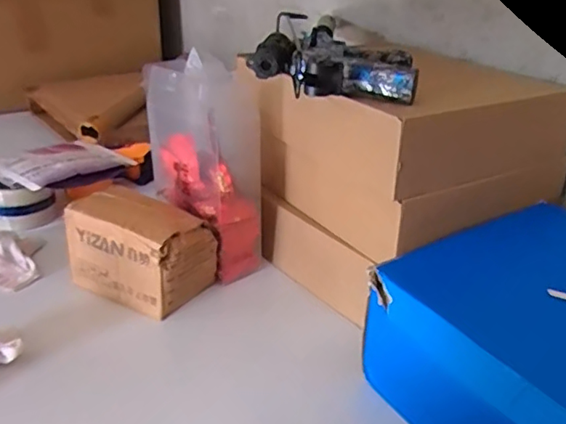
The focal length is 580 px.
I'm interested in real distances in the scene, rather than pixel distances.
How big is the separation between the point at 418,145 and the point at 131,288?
0.348 meters

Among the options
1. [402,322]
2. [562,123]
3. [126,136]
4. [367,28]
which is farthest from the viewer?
[126,136]

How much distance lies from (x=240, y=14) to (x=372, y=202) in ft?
2.896

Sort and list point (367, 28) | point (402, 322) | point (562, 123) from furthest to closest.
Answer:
point (367, 28) > point (562, 123) > point (402, 322)

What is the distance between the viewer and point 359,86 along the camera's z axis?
0.545 meters

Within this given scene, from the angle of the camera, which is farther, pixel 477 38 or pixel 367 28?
pixel 367 28

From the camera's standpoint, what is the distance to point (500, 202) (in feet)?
2.131

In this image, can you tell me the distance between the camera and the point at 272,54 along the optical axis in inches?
23.44

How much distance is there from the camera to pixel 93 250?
0.663 meters

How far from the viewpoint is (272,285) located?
69.7 centimetres

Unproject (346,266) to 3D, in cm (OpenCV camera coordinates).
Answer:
(7.5, 6.4, 67.5)

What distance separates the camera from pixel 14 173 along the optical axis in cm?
81.5

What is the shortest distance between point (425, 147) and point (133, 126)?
668 mm

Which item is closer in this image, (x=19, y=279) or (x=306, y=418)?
(x=306, y=418)

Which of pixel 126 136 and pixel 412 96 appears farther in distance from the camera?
pixel 126 136

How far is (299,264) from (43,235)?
36.0cm

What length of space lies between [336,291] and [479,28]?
0.392 meters

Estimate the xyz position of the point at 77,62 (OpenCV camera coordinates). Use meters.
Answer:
(-0.496, -0.363, 1.422)

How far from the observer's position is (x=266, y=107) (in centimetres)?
67.7

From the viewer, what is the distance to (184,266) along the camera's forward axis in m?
0.629

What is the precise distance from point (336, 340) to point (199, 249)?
181 millimetres

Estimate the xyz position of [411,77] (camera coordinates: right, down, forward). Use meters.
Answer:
(0.119, -0.125, 0.528)

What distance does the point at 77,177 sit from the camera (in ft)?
2.768
